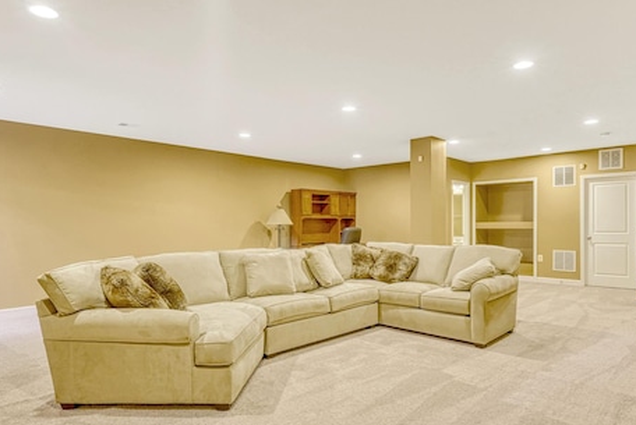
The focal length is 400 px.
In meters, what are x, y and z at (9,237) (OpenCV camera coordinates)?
(-3.83, 0.33, 5.25)

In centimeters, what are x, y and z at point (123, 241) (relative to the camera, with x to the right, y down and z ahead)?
(-287, 45, 615)

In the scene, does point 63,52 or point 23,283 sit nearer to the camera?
point 63,52

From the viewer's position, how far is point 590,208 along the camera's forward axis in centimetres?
694

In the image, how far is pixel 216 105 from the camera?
447 cm

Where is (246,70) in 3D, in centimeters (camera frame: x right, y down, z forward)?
(-59, -118, 345)

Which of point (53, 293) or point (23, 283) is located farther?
point (23, 283)

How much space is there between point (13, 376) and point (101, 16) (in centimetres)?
267

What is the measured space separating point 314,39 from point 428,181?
3283mm

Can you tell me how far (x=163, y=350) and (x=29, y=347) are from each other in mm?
2202

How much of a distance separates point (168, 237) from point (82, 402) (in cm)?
425

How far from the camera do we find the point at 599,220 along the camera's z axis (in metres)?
6.84

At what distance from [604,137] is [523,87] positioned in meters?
3.25

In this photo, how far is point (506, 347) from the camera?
351 cm

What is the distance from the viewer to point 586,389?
8.45 ft

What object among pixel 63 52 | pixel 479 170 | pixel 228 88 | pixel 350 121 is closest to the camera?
pixel 63 52

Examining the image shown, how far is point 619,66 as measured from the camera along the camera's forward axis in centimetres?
321

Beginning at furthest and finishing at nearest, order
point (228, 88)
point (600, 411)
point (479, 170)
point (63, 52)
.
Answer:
point (479, 170), point (228, 88), point (63, 52), point (600, 411)

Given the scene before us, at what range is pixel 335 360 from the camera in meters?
3.29

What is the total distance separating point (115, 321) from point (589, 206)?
7.61 metres

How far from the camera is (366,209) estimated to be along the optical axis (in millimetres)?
9086

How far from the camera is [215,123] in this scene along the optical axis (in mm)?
5277

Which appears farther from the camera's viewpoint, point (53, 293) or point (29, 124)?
point (29, 124)
